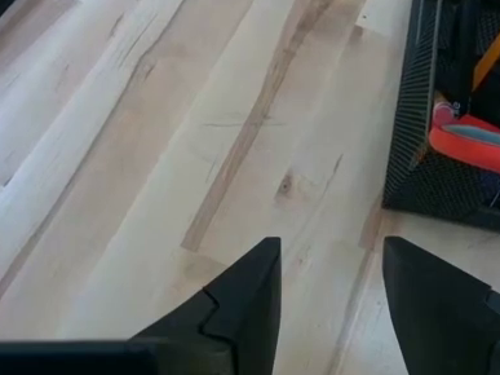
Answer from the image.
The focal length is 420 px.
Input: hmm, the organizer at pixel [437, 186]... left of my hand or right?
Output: right
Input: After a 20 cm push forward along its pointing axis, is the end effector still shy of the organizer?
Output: no
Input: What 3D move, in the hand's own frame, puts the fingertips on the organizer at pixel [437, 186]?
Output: right by 7.6 cm, down by 3.4 cm, forward by 14.2 cm
